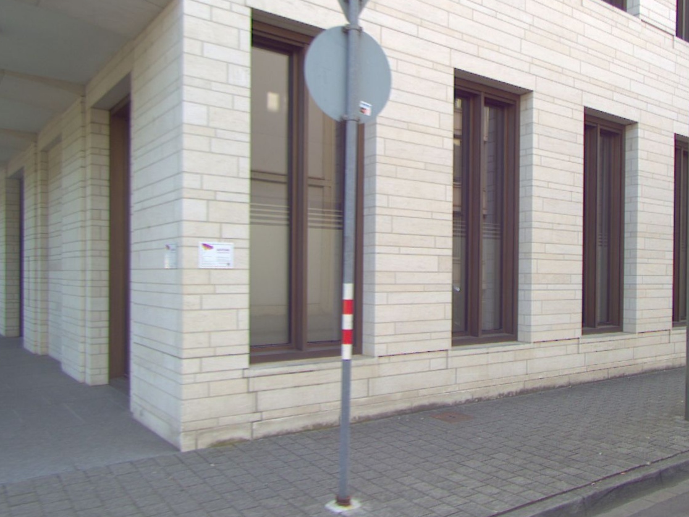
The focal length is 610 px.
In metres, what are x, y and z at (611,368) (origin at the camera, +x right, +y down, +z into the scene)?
(3.85, 1.53, 8.42)

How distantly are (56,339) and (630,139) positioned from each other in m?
9.42

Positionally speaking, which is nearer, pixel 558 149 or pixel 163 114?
pixel 163 114

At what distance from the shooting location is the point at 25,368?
366 inches

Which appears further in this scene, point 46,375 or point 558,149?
point 46,375

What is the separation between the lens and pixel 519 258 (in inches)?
296

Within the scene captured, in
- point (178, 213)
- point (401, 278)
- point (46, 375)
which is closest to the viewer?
point (178, 213)

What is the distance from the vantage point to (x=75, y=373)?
823 cm

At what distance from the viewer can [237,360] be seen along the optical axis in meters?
5.29

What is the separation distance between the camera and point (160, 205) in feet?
17.7

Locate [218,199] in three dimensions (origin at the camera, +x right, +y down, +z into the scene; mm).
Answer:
(-1046, -471, 5248)

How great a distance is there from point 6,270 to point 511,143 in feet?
38.9

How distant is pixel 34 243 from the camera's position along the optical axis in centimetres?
1128

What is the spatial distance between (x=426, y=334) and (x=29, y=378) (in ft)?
18.0

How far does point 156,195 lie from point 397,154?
2.36 m

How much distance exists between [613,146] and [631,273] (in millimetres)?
1876

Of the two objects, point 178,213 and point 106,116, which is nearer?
point 178,213

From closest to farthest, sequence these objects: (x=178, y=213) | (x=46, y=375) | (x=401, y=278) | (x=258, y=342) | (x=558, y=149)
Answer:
(x=178, y=213) < (x=258, y=342) < (x=401, y=278) < (x=558, y=149) < (x=46, y=375)

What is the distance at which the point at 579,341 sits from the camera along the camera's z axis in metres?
7.98

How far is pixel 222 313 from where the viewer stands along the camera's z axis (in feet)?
17.3

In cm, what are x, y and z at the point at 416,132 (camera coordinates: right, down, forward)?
(77, -128, 641)

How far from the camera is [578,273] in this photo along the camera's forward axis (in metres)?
8.40

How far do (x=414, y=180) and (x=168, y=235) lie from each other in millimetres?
2585
